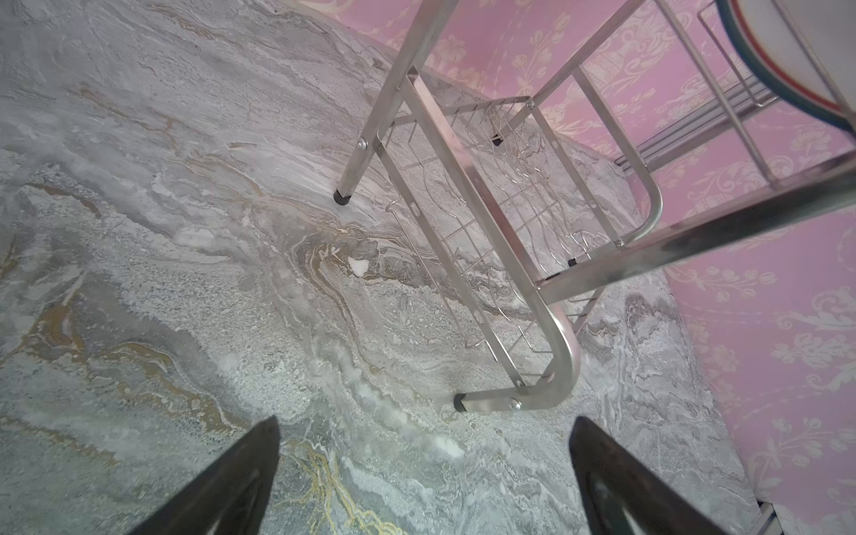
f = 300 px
<question>Vertically, in the tool's frame, how far is it from the tool tip's line to the dish rack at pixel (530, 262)? Reply in plain English.</question>
<answer>5 millimeters up in the wrist view.</answer>
<question>From the wrist camera, does the dish rack show up left or right of the gripper? Reply in plain English.</question>
<answer>For the dish rack, it's right.</answer>
<question>What forward distance along the gripper's pointing direction separates the fingertips from the dish rack? Reply in plain English.</question>
<answer>Approx. 102 millimeters.</answer>
